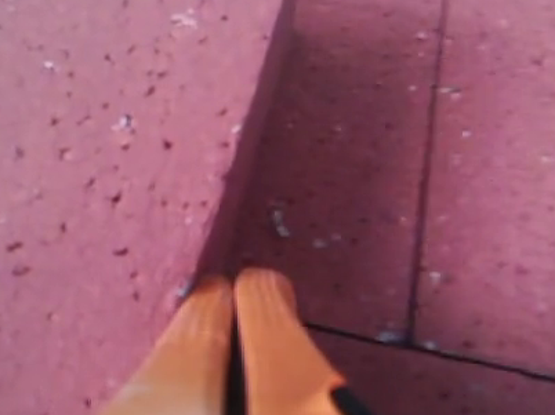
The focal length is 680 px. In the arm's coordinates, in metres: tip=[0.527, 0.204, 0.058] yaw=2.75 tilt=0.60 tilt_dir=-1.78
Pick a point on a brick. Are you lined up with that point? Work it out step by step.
Brick: at (552, 265)
Spot straight below the gripper: (251, 317)
Offset right in the image ≈ 0.067 m
Offset up in the image ≈ 0.014 m
Image right, in the arm's axes = (cos(yaw), sin(yaw)) = (cos(2.75), sin(2.75)) = (-0.924, 0.382)
Image up, in the arm's axes = (-sin(yaw), cos(yaw)) = (-0.382, -0.924)
Move = offset right * image right + offset up * image up = 0.067 * (-0.924, 0.382) + 0.014 * (-0.382, -0.924) = (-0.067, 0.013) m
New position = tip + move = (0.527, 0.204) + (-0.067, 0.013) = (0.460, 0.217) m
Distance to move = sqrt((-0.067)^2 + 0.013^2) = 0.068 m
Lined up (within 0.02 m)? 0.068 >= 0.02, so no
